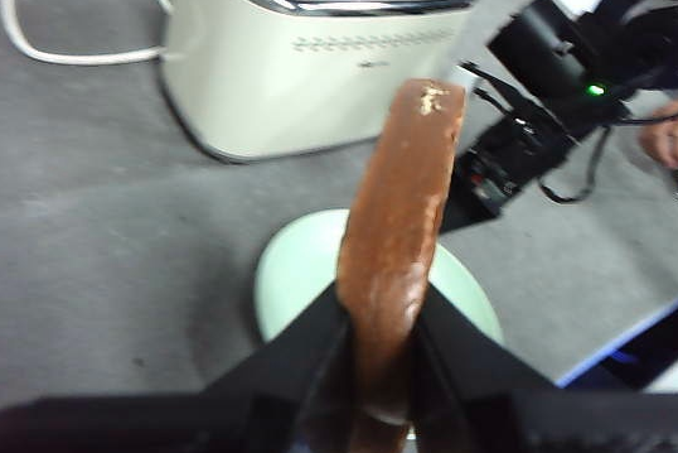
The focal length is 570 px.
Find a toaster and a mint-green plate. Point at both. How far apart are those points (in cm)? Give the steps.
Toaster: at (293, 43), depth ≈ 42.1 cm
Mint-green plate: at (299, 260), depth ≈ 46.1 cm
Difference in the image plane ≈ 16.6 cm
Depth difference = 46.1 − 42.1 = 4.0 cm
Straight-line distance = √(difference in the image plane² + depth difference²) = √(16.6² + 4.0²) = 17.1 cm
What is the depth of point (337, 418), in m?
0.10
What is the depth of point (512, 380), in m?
0.08
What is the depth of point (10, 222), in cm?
40.8
